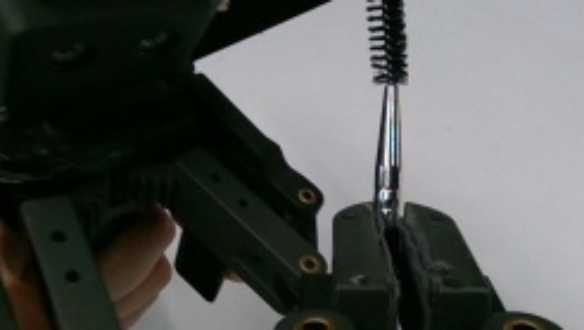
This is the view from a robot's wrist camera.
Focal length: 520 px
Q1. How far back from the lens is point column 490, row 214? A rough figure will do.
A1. 0.30 meters

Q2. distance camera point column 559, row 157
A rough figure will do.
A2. 0.32 meters

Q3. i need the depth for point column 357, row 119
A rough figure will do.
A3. 0.40 meters

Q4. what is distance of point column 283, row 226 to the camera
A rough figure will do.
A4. 0.14 meters

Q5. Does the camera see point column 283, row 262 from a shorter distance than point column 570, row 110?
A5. yes

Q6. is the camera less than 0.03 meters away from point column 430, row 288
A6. no

